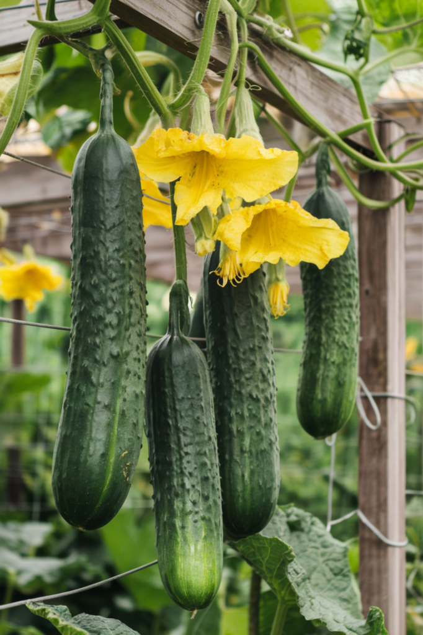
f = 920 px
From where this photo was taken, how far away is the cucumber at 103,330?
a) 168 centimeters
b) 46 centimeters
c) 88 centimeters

b) 46 centimeters

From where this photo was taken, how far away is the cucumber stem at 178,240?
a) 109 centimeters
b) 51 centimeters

b) 51 centimeters

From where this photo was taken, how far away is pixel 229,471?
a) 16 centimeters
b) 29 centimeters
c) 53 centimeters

c) 53 centimeters

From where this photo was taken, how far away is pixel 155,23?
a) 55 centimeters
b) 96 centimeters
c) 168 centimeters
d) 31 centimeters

a) 55 centimeters

